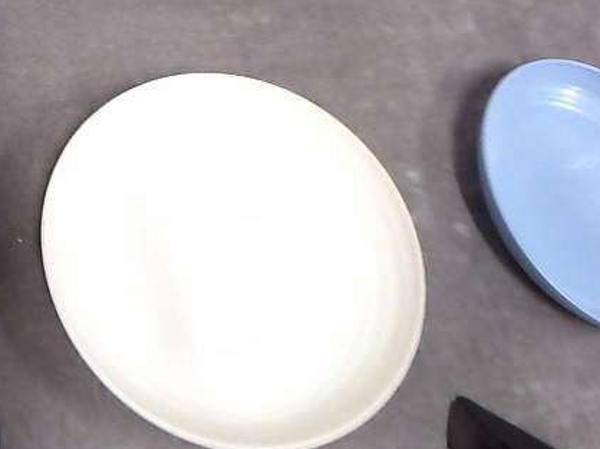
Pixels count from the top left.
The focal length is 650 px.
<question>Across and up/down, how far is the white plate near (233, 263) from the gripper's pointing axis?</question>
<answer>right: 0.1 inches / down: 1.9 inches</answer>
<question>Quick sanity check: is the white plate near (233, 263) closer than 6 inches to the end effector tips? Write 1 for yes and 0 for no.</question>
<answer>0</answer>
